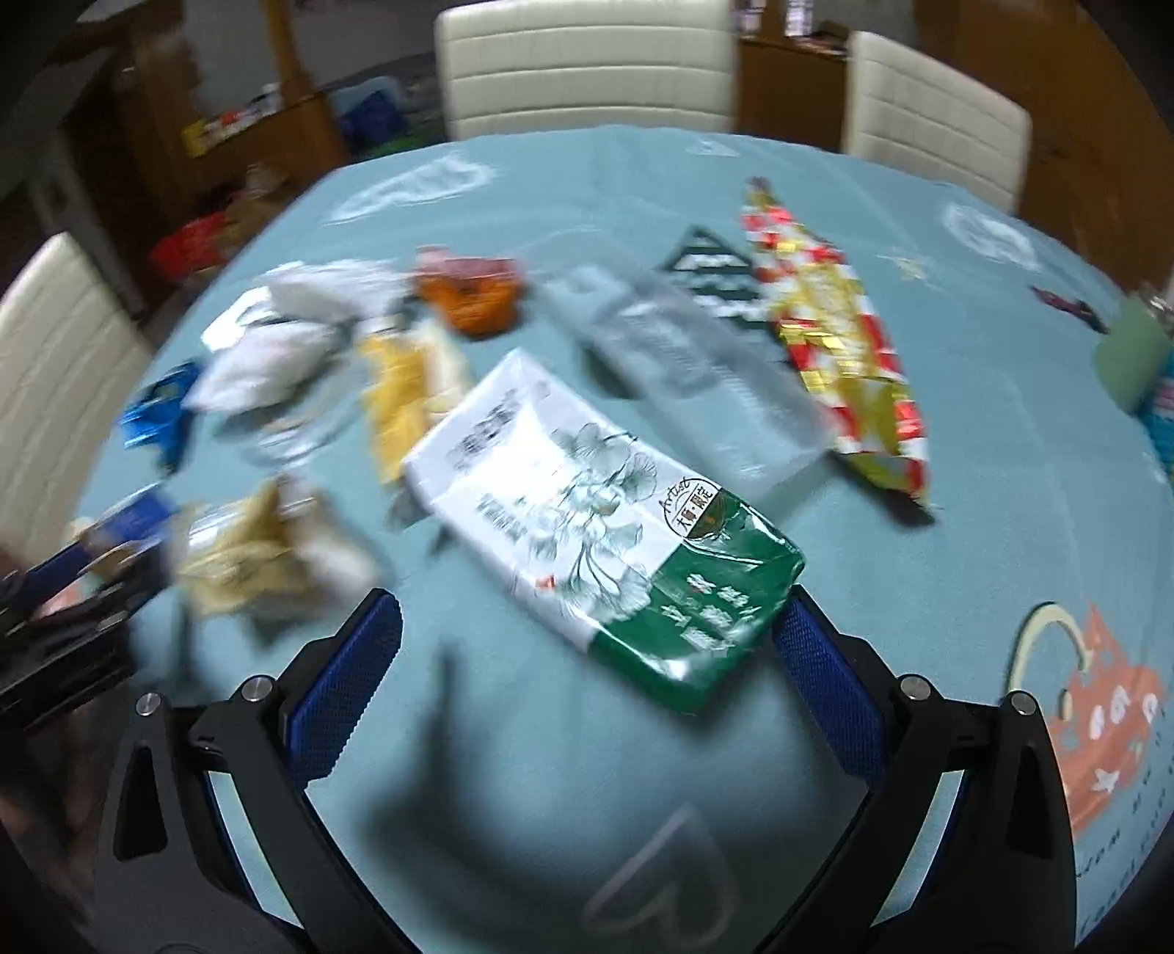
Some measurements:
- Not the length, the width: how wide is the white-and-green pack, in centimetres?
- The white-and-green pack is approximately 5 cm in width.
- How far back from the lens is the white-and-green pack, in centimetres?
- From where the picture was taken, the white-and-green pack is about 11 cm away.
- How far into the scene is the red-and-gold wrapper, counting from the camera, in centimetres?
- The red-and-gold wrapper appears at a camera distance of 17 cm.
